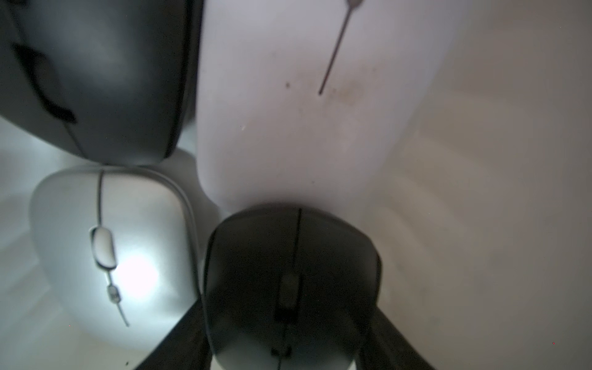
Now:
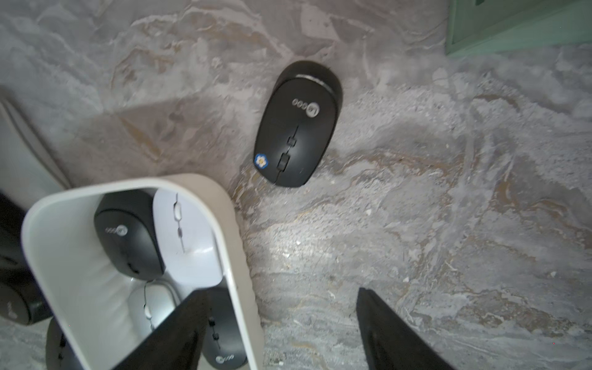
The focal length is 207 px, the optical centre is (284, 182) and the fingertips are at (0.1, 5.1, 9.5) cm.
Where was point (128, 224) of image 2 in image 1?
out of view
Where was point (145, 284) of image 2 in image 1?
[100, 168]
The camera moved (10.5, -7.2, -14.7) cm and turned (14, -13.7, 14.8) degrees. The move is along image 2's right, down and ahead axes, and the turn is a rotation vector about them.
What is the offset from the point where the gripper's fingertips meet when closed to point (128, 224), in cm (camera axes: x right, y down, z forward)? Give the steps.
In image 1: out of view, so can't triangulate
Estimated depth ~ 18.8 cm
Right of the camera ~ -14.1 cm
Down from the camera ~ 3.5 cm
From the fingertips = (right, down, depth) - fingertips = (-14.1, 3.5, 18.8) - (0.1, 5.1, 9.5) = (-14.2, -1.6, 9.3) cm
Is that point where the fingertips would close? no
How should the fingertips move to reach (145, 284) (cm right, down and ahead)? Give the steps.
In image 1: (100, 168)
Lens distortion: small, but non-square pixels can throw off triangulation
Estimated depth ~ 22.6 cm
Right of the camera ~ -15.1 cm
Down from the camera ~ 10.4 cm
From the fingertips = (right, down, depth) - fingertips = (-15.1, 10.4, 22.6) - (0.1, 5.1, 9.5) = (-15.2, 5.3, 13.1) cm
Is that point where the fingertips would close? no
